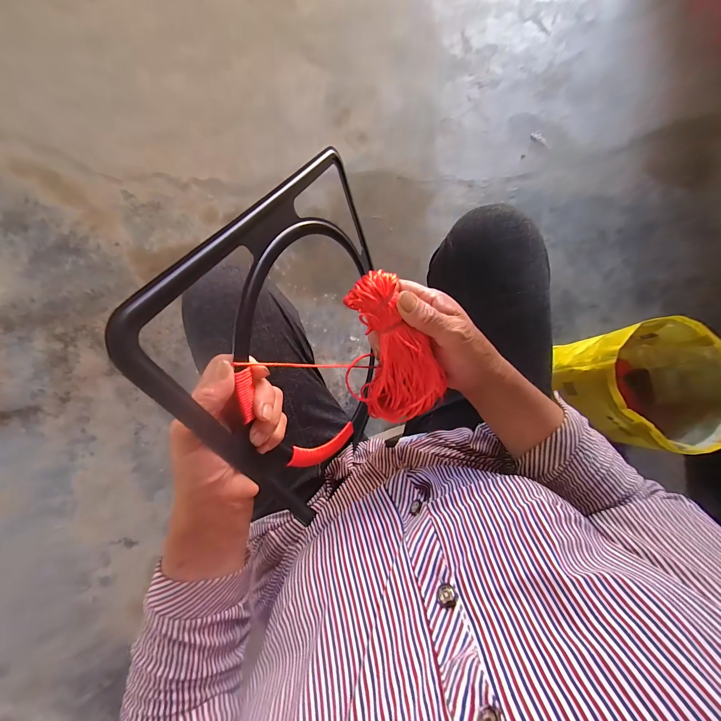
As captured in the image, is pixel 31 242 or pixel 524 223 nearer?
pixel 524 223

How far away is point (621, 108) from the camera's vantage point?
865 millimetres

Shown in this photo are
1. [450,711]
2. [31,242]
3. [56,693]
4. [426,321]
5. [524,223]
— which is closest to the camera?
[450,711]

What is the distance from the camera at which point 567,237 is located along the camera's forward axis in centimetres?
85.5

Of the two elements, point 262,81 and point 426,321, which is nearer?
point 426,321

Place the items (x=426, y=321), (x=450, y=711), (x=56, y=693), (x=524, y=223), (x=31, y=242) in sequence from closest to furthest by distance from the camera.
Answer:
(x=450, y=711) < (x=426, y=321) < (x=524, y=223) < (x=56, y=693) < (x=31, y=242)

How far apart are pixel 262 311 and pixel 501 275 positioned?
0.999 ft

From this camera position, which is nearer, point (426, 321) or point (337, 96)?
point (426, 321)

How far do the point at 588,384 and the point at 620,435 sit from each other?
4.42 inches

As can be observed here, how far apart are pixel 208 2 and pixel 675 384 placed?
1578 mm

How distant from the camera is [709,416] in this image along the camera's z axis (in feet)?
1.883

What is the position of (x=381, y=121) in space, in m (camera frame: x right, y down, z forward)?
(0.059, -0.681, 0.884)

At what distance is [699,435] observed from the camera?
603mm

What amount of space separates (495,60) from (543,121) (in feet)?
0.790

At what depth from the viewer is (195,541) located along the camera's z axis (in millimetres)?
248

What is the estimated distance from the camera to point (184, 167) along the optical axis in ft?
2.806

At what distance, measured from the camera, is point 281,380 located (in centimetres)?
38.4

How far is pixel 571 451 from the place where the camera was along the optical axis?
0.987ft

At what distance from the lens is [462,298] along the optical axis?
17.36 inches

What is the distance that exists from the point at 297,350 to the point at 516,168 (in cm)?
89.5

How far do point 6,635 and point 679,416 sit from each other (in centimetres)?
156.7

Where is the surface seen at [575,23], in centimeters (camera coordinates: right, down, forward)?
(64.3, -100.8, 92.8)

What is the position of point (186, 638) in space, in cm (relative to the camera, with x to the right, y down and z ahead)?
(-13.9, 22.1, 24.7)
